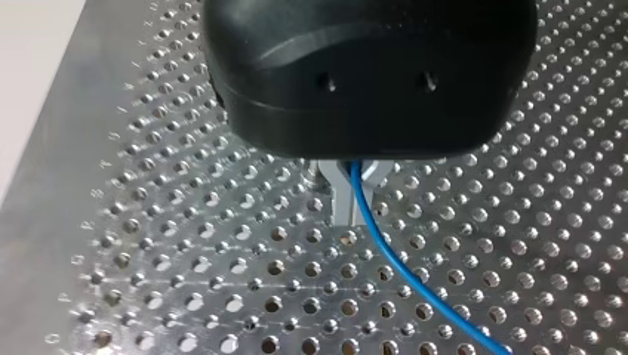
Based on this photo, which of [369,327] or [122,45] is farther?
[122,45]

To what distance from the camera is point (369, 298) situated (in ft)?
0.791

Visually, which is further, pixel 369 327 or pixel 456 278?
pixel 456 278

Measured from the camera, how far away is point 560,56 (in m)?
0.348

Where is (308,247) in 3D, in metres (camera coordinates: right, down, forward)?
(-0.006, 0.032, 0.252)

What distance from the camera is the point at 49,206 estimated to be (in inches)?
9.80

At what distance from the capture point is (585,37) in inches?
14.27

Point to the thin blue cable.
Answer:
(402, 268)

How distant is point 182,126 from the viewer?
0.930 feet

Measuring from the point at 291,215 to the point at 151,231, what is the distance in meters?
0.077

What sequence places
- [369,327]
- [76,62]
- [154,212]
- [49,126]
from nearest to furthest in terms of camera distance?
[369,327]
[154,212]
[49,126]
[76,62]

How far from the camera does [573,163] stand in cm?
29.9

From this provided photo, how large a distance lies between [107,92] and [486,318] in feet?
0.873

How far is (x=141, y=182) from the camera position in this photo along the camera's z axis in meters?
0.262

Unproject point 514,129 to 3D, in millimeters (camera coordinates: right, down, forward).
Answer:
(133, -42, 308)

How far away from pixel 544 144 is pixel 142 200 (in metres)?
0.259

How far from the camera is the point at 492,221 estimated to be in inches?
10.69

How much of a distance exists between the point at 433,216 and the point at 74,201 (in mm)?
205
